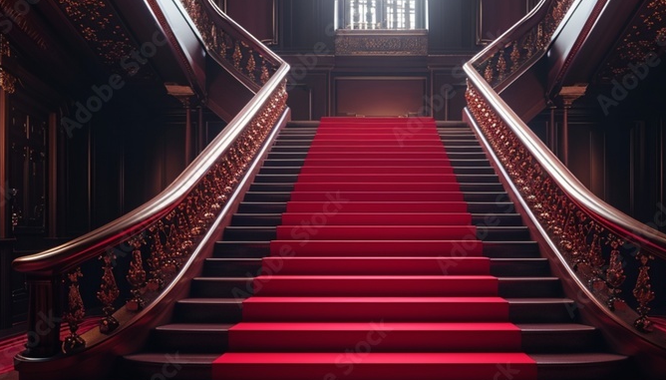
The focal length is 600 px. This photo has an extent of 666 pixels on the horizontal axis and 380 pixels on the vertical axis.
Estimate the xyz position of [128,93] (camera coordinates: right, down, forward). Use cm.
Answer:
(-269, -127, 818)

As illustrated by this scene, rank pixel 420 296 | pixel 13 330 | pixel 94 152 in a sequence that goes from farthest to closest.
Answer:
pixel 94 152 > pixel 13 330 > pixel 420 296

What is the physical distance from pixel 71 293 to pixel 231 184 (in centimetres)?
240

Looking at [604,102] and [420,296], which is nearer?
[420,296]

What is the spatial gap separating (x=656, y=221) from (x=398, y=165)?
147 inches

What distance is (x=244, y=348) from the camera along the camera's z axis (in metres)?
3.34

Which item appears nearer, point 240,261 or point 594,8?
point 240,261

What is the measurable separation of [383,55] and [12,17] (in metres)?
5.93

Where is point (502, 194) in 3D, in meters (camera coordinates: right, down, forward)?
(1.54, 0.05, 5.31)

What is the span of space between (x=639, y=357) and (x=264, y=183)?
3.87 metres

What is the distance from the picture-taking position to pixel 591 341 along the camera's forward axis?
10.5 ft

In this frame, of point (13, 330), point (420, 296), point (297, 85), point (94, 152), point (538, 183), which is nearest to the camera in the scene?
point (420, 296)

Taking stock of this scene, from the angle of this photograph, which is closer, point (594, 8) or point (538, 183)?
point (538, 183)

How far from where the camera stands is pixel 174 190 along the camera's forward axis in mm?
4027

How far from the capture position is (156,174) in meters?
8.80

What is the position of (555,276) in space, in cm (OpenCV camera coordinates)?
(152, 59, 397)

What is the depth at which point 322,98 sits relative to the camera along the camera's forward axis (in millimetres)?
10340

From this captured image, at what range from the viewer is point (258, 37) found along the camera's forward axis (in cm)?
1051

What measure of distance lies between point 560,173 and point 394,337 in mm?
1787

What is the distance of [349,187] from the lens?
5.76 metres

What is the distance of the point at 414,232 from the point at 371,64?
621cm

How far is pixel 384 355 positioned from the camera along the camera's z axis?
320 cm

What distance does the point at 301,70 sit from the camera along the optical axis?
34.1 ft
